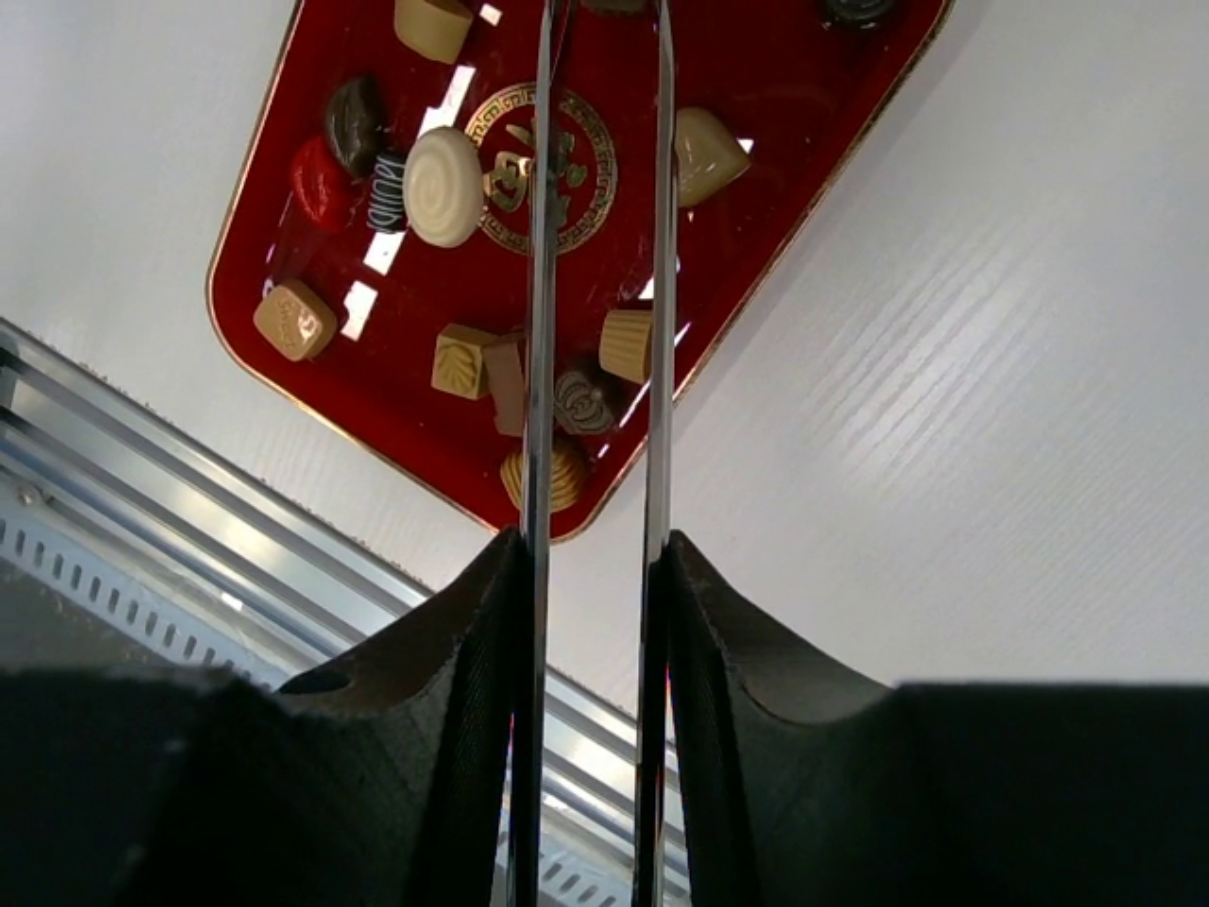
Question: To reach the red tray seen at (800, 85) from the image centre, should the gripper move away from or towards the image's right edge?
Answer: towards

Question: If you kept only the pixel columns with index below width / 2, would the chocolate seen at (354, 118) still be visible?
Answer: yes

